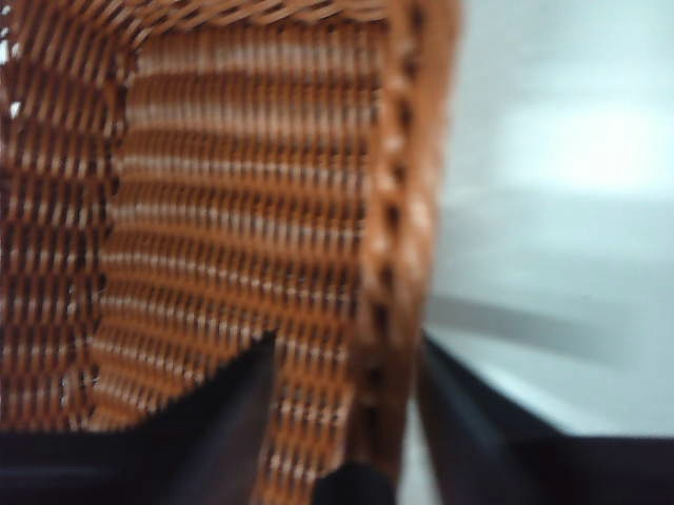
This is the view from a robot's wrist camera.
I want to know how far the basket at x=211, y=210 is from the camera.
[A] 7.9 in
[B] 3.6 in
[A]
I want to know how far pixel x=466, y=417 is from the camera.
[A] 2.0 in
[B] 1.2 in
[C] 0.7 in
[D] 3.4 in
[D]
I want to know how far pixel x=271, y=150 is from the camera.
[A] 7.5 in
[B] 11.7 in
[A]
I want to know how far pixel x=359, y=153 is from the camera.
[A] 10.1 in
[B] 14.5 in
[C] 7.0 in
[C]
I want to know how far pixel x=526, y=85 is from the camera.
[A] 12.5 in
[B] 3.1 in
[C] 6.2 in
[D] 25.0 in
[C]
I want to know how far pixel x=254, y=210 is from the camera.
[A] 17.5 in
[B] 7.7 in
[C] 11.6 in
[B]
